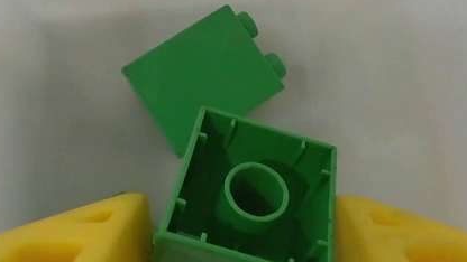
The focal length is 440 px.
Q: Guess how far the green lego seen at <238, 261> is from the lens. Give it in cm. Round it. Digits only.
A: 8
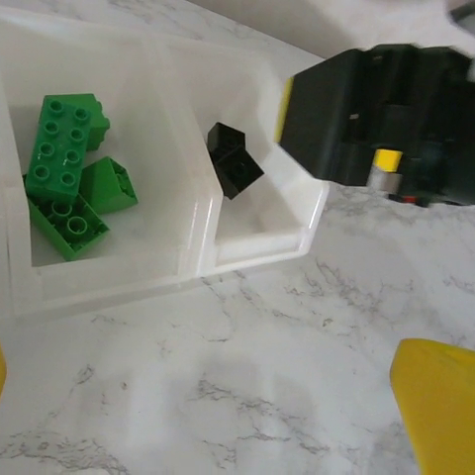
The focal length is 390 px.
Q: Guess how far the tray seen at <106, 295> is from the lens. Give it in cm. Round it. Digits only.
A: 24
